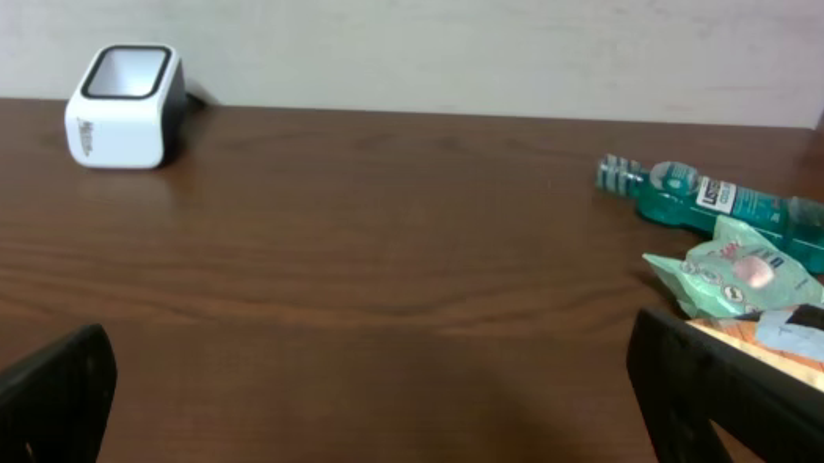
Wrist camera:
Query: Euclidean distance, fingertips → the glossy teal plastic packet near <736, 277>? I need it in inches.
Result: 13.4 in
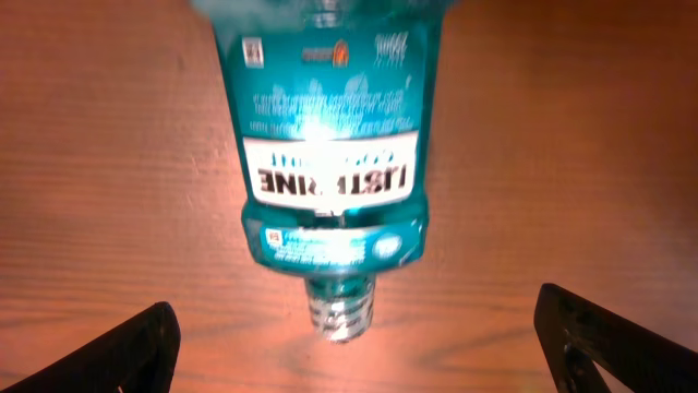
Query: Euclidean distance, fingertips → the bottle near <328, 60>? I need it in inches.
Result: 2.7 in
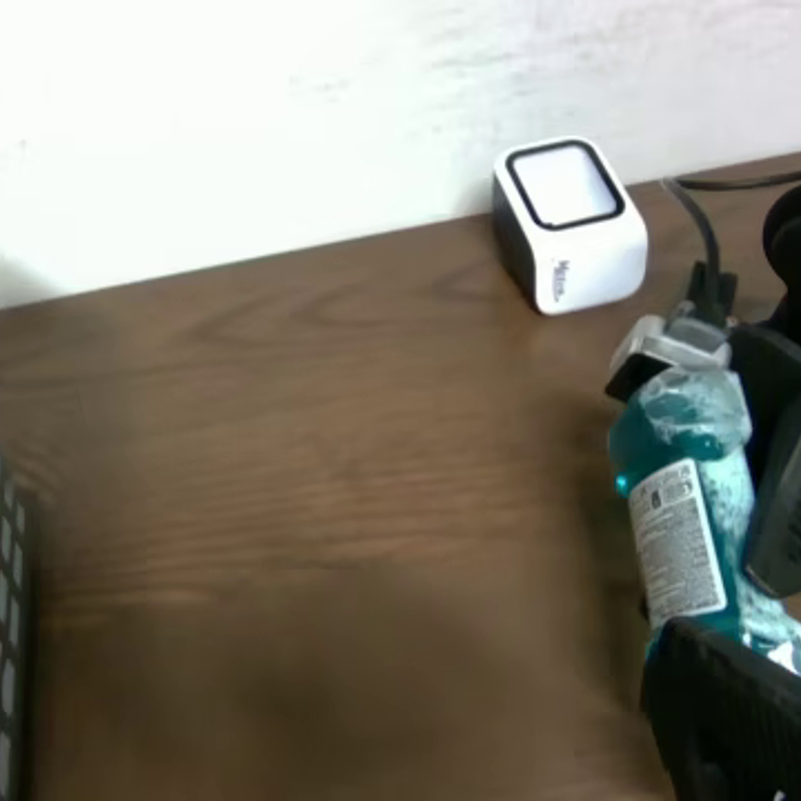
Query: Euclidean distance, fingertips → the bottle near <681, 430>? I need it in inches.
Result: 9.5 in
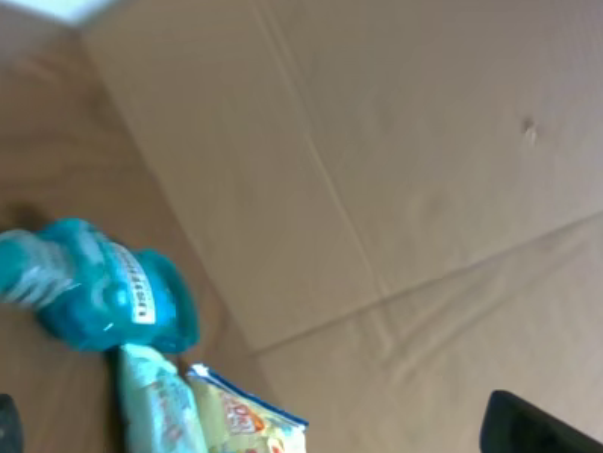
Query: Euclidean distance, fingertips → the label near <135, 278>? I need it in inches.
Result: 8.3 in
